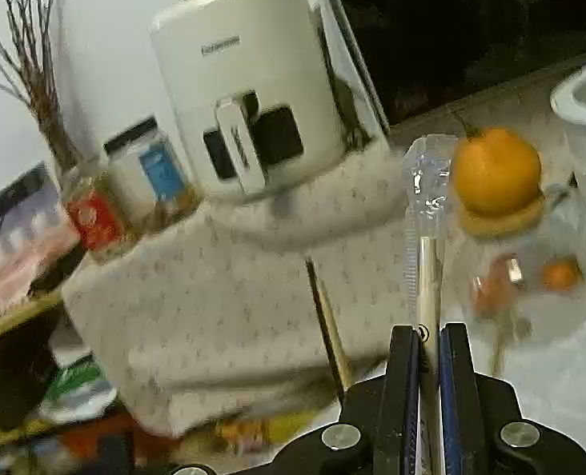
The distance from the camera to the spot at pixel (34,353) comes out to 923 mm.
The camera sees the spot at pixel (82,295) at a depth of 734 mm.
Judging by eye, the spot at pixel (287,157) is 657 mm from the camera.
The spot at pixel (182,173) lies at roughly 733 mm from the camera.
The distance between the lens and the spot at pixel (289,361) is 708 mm.
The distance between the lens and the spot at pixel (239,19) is 592 mm.
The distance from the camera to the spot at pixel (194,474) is 73 mm.
